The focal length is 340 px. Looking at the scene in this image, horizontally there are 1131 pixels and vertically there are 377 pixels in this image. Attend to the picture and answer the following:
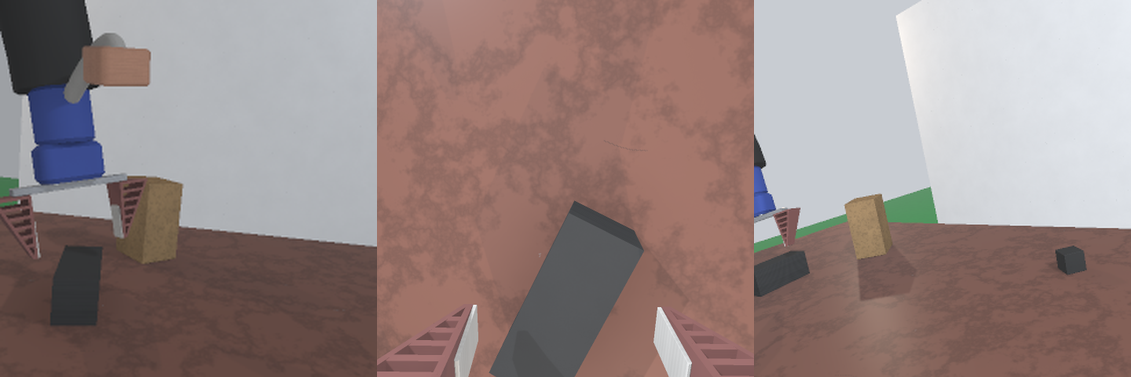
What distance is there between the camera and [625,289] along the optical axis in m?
0.188

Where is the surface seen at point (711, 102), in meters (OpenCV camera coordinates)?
(0.073, -0.043, 0.174)

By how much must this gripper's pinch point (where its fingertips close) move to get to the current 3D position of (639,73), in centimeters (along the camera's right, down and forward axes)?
(3.7, -11.3, 3.9)

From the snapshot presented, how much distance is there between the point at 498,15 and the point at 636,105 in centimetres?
8.7

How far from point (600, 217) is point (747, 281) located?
0.276ft

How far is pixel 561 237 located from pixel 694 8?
0.130 metres

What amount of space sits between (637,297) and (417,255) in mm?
129

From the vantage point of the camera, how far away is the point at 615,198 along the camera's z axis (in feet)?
0.601

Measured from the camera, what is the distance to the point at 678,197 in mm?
180

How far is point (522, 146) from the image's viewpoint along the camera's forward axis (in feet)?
0.606

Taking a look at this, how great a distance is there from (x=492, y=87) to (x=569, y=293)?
0.115m

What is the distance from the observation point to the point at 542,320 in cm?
15.3

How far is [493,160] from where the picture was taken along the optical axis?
187mm

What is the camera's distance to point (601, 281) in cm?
14.9

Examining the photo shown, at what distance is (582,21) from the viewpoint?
0.175m

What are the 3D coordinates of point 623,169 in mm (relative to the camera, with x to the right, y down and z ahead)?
(30, -10, 181)

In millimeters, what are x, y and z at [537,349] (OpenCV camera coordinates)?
(-13, 74, 155)

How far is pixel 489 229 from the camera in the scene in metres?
0.191

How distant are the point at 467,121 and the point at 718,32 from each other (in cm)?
13.6
